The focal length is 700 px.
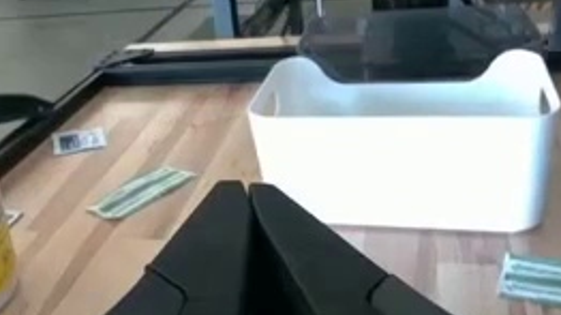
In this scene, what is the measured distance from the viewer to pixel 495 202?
441mm

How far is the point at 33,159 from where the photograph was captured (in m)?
0.63

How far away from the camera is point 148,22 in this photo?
3.76 metres

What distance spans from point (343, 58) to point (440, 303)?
0.24m

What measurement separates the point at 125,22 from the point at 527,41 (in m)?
3.48

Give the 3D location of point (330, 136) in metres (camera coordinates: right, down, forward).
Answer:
(0.030, -0.014, 0.438)

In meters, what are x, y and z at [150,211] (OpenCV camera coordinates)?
(-0.098, 0.040, 0.518)

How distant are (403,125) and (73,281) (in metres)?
0.23

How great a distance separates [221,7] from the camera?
5.915 ft

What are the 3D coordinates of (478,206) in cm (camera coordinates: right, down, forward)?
(11.9, 2.9, 44.4)

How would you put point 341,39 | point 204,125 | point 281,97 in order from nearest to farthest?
point 281,97, point 341,39, point 204,125

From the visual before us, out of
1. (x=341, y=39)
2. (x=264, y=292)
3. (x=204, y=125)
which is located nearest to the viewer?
(x=264, y=292)

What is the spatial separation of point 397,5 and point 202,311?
2.192 ft

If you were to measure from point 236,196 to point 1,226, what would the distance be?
35.3 centimetres

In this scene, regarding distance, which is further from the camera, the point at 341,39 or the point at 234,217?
the point at 341,39

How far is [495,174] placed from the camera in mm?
431

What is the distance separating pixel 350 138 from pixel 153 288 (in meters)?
0.37

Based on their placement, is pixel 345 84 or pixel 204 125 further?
pixel 204 125

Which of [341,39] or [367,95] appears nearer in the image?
[367,95]

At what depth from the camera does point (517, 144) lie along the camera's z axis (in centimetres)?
42.1

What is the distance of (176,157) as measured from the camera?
0.60 m

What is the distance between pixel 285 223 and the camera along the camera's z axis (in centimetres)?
9.1

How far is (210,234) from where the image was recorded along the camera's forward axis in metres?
0.09
